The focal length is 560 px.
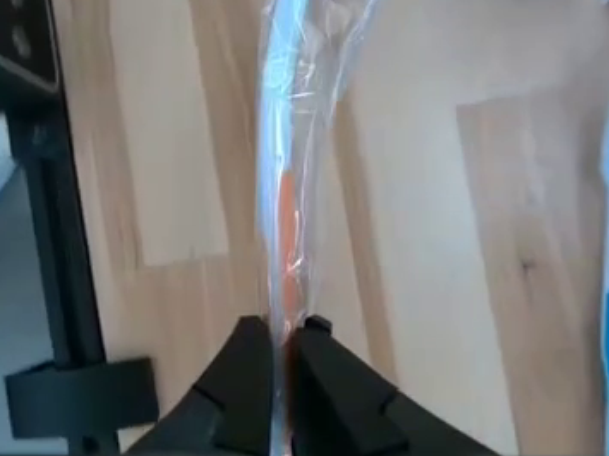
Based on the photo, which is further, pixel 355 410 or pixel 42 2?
pixel 42 2

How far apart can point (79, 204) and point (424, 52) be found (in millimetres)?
139

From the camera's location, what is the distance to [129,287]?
20.4 centimetres

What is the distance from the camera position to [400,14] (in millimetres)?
207

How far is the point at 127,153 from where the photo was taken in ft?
0.679

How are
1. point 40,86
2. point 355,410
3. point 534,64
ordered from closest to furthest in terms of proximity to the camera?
point 355,410
point 40,86
point 534,64

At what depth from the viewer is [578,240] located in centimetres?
20.2

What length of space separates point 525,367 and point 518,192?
6.0cm

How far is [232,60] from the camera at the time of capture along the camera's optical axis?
20.8 cm

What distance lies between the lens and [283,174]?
10.2cm

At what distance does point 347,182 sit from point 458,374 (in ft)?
0.254

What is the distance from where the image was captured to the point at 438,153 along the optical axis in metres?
0.205

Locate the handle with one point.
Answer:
(282,304)

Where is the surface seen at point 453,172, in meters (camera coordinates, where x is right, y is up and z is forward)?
(0.051, 0.019, 0.204)

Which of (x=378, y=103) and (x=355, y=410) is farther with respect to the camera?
(x=378, y=103)

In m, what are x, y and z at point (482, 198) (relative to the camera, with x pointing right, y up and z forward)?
(0.061, 0.010, 0.203)

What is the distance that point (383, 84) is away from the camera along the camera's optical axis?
0.677 ft

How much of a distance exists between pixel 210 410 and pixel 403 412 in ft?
0.079
